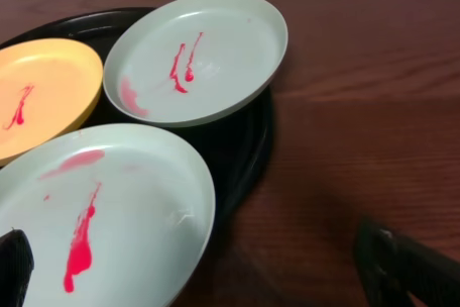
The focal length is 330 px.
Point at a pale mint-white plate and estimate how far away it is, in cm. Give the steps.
Location: (193, 61)
Endpoints: (107, 95), (285, 24)
Size in the image = √((285 - 107)² + (95 - 24)²) = 192 px
Actual size ≈ 18.0 cm
Depth = focal length · actual size / size in the image = 330 · 18.0 / 192 = 30.9 cm
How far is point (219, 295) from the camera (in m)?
0.203
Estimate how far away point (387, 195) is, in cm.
23.2
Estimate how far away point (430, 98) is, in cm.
28.7
